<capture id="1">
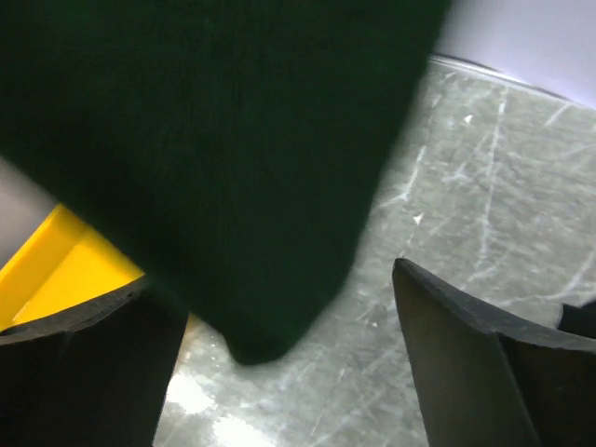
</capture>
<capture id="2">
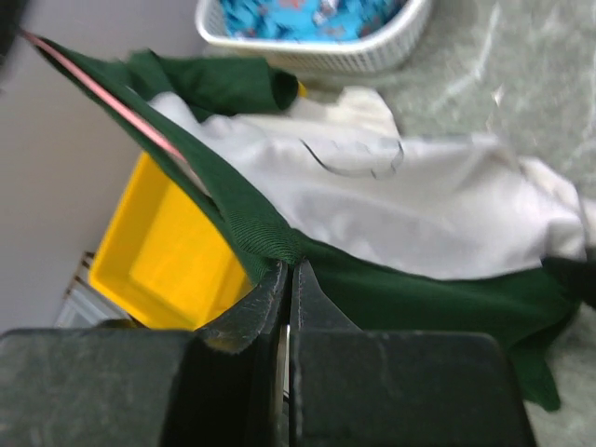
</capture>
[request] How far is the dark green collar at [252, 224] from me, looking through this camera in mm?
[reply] 144 millimeters
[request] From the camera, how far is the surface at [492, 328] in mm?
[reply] 272 millimeters
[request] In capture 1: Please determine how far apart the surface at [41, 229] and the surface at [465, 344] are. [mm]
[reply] 595 millimeters
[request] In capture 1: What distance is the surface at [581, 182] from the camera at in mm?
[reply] 506 millimeters
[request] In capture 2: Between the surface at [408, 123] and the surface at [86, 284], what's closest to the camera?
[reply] The surface at [408, 123]
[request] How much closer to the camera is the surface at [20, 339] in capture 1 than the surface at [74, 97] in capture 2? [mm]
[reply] 498 millimeters
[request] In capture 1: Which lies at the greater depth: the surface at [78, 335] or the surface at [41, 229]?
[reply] The surface at [41, 229]
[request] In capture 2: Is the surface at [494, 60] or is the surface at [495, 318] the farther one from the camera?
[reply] The surface at [494, 60]
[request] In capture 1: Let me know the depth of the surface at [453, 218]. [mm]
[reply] 508 millimeters
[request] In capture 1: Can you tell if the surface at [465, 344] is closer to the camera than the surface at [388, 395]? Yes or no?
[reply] Yes
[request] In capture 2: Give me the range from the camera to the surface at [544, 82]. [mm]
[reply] 398 millimeters
